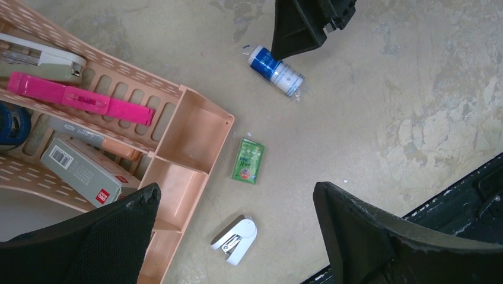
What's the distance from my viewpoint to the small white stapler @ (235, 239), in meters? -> Approximately 0.344 m.
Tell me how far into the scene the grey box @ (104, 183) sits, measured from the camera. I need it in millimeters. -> 269 mm from the camera.
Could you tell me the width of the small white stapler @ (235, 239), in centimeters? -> It's about 5.8 cm across.
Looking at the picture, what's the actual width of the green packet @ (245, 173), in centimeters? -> It's about 3.3 cm across.
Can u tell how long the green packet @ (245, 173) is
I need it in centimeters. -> 5.7 cm or so.
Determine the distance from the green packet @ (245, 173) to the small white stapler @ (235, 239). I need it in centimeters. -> The distance is about 9.0 cm.
